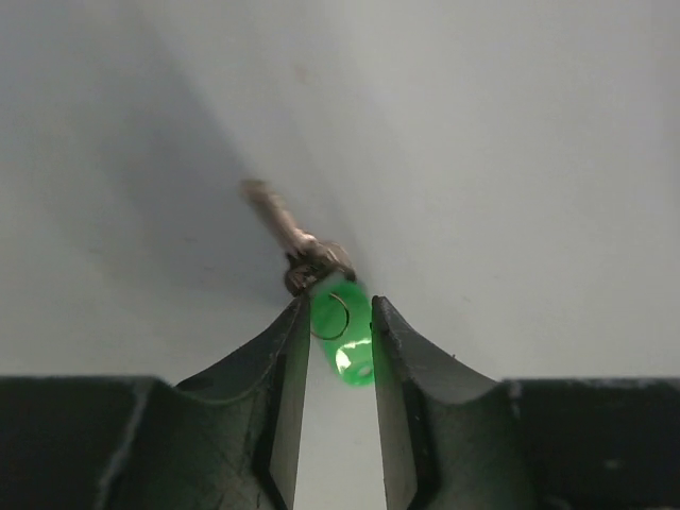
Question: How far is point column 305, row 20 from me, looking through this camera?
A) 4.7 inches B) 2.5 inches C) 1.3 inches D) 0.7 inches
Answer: A

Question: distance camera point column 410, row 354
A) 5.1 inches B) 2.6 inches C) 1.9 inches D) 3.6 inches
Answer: D

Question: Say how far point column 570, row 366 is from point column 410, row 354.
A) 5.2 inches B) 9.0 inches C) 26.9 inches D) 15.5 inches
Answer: A

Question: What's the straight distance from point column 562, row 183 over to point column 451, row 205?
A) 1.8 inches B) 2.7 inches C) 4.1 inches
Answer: A

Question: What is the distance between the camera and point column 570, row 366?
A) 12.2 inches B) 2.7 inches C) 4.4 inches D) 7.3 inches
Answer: D

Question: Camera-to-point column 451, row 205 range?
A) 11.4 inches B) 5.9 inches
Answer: B

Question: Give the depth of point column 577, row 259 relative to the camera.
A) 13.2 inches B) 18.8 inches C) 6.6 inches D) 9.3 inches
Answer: C

